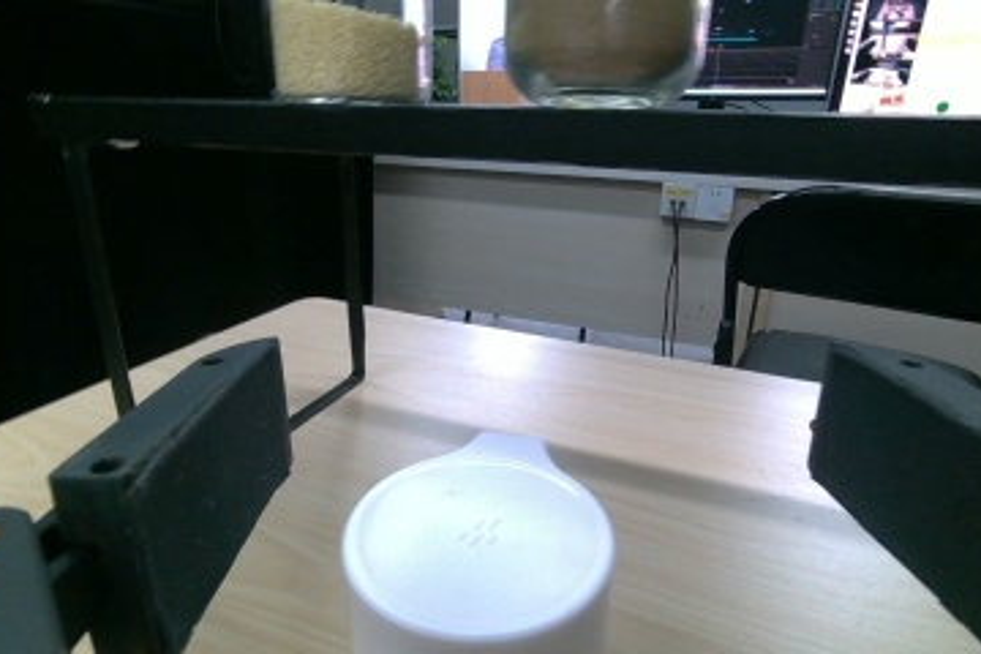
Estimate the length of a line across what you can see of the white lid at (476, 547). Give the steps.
Physical size ~ 5.6 cm
Edges: (363, 598), (590, 497)
Size in the image = sqrt((590 - 363)**2 + (598 - 497)**2) = 248 px
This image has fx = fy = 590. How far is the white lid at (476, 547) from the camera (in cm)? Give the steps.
Distance from the camera = focal length * physical size / size in the image = 590 * 5.6 / 248 = 13.3 cm
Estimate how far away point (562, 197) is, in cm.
156.3
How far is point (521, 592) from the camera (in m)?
0.114
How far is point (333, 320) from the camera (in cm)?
62.4
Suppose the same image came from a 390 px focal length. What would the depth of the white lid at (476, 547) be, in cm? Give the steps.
Distance from the camera = focal length * physical size / size in the image = 390 * 5.6 / 248 = 8.8 cm
